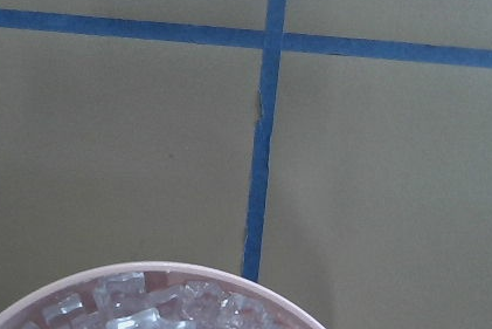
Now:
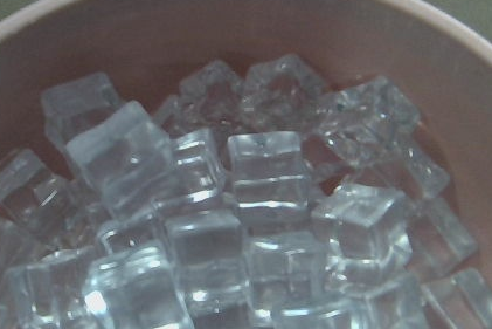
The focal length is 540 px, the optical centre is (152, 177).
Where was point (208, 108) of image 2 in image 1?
[199, 307]
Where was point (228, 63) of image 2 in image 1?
[220, 285]
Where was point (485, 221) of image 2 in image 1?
out of view
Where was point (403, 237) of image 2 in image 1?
out of view
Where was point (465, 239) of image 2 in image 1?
out of view
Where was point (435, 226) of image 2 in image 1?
out of view
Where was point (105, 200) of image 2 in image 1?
out of view
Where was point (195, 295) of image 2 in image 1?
out of view
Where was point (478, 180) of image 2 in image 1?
out of view
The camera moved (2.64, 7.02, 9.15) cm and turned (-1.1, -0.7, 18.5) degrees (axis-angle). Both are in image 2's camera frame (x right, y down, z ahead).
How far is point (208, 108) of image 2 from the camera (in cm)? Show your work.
Match in image 1: (199, 307)
Lens distortion: small
Corrected for the turn = (199, 307) rotated by (1.1, 0.7, -18.5) degrees = (242, 274)
Disparity in y = 274 - 108 = 166 px
Pixels from centre = 274 - 177 = 97 px
Depth = (focal length * move down - pixels from centre * move ahead) / disparity = (540 * 7.02 - 97 * 9.15) / 166 = (3790.8 - 887.55) / 166 = 2903.25 / 166 = 17.5 cm
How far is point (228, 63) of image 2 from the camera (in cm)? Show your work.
Match in image 1: (220, 285)
Lens distortion: small
Corrected for the turn = (220, 285) rotated by (1.1, 0.7, -18.5) degrees = (255, 247)
Disparity in y = 247 - 63 = 184 px
Pixels from centre = 247 - 177 = 70 px
Depth = (focal length * move down - pixels from centre * move ahead) / disparity = (540 * 7.02 - 70 * 9.15) / 184 = (3790.8 - 640.5) / 184 = 3150.3 / 184 = 17.1 cm
